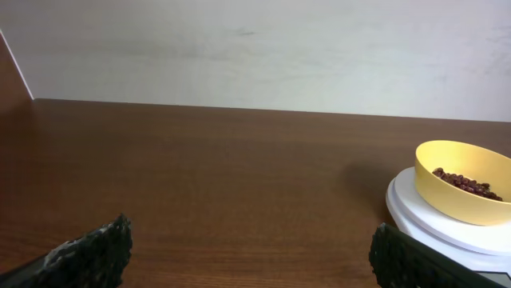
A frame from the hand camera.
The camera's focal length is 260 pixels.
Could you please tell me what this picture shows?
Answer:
The picture shows a brown surface with a yellow bowl of small dark red pieces resting on a round white platform at the right, and the dark tips of a gripper at the bottom.
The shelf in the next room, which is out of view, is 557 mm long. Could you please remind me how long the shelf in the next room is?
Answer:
The shelf is 557 mm long.
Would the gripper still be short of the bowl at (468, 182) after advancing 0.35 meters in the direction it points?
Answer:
no
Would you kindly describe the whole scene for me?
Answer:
A mostly empty brown surface stretches back to a pale, plain wall. At the right, a yellow bowl holding small dark red pieces sits on a white object with a round top. Two dark gripper fingers reach in from the lower left and lower right.
